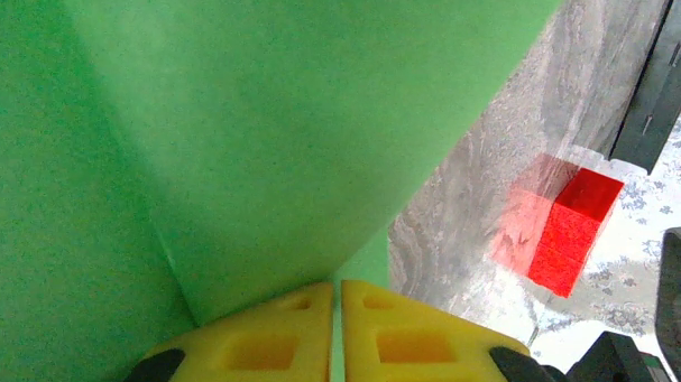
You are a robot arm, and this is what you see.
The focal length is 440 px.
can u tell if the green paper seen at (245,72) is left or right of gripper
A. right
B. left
B

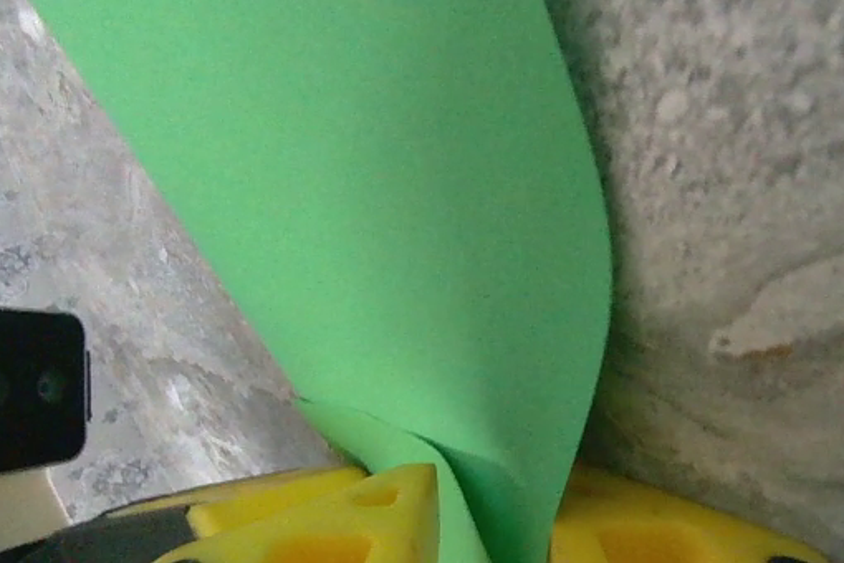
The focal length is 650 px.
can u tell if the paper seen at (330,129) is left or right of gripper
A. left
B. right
A

